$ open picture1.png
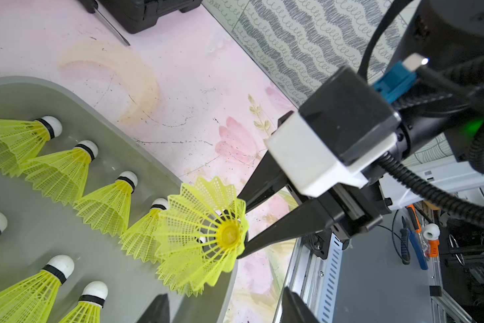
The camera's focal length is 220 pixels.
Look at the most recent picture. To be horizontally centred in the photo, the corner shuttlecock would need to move right.
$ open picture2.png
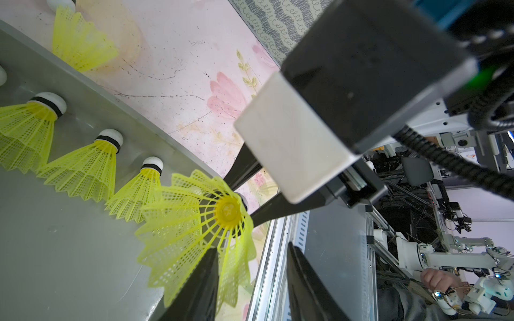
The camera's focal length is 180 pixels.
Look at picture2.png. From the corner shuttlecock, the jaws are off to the right as seen in the photo.
